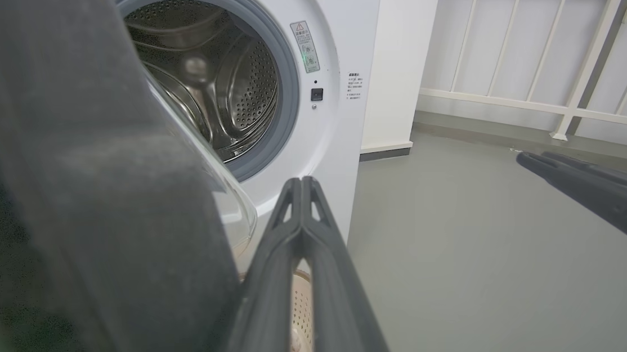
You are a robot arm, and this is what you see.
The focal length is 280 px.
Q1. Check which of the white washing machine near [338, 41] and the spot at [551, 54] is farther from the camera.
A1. The spot at [551, 54].

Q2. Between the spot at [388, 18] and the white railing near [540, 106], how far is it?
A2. 0.932 meters.

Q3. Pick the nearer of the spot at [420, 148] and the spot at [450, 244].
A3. The spot at [450, 244].

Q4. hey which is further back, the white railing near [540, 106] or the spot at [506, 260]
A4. The white railing near [540, 106].

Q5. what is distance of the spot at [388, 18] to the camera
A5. 1.048 meters.

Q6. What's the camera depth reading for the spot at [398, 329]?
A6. 0.621 meters.

